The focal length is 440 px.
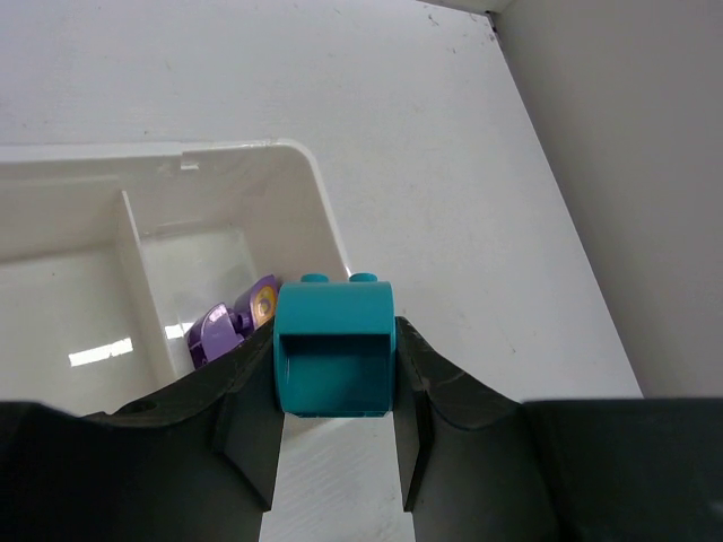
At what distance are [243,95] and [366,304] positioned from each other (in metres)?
0.273

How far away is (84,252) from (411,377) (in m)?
0.226

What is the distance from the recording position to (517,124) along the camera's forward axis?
1.704 feet

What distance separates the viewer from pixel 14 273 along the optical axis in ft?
0.736

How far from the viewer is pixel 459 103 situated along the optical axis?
0.472 m

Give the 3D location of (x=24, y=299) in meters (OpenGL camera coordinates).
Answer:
(-0.174, -0.011, -0.223)

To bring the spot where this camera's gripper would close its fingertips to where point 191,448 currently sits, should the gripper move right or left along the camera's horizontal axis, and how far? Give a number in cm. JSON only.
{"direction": "left", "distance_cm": 1.7}

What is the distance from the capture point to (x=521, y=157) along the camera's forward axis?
0.504 meters

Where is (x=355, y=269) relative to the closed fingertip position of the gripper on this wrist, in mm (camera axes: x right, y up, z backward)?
(-1, 22, -191)

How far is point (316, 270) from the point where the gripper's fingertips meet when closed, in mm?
95

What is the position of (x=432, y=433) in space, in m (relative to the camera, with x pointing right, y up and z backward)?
(0.011, -0.025, -0.070)

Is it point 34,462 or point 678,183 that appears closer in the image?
point 34,462

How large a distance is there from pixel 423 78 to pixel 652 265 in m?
0.332

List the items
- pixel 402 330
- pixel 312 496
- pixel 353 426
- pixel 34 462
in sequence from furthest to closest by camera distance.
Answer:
pixel 353 426
pixel 312 496
pixel 402 330
pixel 34 462

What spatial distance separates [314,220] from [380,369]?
13.1cm

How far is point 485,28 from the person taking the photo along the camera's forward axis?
547 mm

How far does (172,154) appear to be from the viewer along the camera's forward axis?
7.59 inches

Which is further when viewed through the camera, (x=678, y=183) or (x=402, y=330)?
(x=678, y=183)

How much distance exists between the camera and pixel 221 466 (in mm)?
71

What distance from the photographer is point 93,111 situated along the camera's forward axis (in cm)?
27.3

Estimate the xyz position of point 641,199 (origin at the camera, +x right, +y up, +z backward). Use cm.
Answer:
(31.3, 8.8, -49.4)

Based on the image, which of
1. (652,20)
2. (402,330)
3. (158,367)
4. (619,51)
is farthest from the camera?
(619,51)

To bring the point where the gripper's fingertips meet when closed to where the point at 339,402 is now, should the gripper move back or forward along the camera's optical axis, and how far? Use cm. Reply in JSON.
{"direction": "back", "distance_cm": 3.0}

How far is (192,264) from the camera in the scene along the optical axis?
27.4 cm

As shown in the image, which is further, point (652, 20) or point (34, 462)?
point (652, 20)

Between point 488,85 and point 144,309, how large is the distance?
0.456m

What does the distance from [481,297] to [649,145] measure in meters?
0.271
